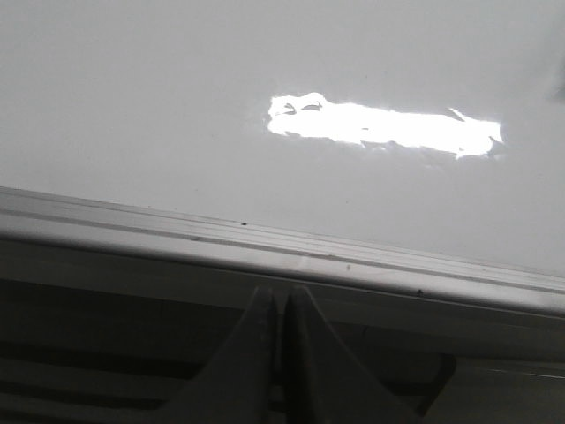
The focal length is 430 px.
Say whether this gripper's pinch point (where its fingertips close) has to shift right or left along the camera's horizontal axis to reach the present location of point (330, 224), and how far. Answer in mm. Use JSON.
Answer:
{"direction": "right", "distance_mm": 22}

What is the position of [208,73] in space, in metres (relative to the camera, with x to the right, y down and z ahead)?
(-0.035, -0.057, 0.208)

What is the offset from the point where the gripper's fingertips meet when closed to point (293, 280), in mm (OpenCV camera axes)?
(5, 3, 66)

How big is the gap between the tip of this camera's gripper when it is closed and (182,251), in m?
0.075

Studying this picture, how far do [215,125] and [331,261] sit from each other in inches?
3.21

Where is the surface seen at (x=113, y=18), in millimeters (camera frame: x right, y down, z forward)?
(-80, -82, 206)

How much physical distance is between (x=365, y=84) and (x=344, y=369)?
0.173 metres

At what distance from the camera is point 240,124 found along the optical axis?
0.671 ft

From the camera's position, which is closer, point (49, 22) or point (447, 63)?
point (49, 22)

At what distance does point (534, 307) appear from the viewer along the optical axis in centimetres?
20.1

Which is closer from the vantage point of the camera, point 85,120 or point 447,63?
point 85,120

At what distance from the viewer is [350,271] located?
18.9cm

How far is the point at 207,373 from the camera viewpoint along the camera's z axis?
74mm

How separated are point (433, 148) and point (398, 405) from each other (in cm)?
17.4

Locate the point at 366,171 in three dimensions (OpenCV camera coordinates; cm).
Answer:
(4.1, -1.1, 21.0)

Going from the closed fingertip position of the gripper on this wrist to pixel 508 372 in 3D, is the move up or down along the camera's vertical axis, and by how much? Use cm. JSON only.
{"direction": "down", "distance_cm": 8.3}

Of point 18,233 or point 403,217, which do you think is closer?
point 18,233

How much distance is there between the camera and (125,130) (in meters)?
0.194

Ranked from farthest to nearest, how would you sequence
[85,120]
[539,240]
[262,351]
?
[539,240]
[85,120]
[262,351]

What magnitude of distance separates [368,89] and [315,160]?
0.049 m

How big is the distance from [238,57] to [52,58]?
83 millimetres

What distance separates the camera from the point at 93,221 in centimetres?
17.8

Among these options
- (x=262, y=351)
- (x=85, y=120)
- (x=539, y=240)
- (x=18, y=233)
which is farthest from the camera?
(x=539, y=240)

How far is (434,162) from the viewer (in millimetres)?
218

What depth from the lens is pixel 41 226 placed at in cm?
17.2

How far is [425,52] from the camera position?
0.232 m

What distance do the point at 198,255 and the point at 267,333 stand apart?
97 millimetres
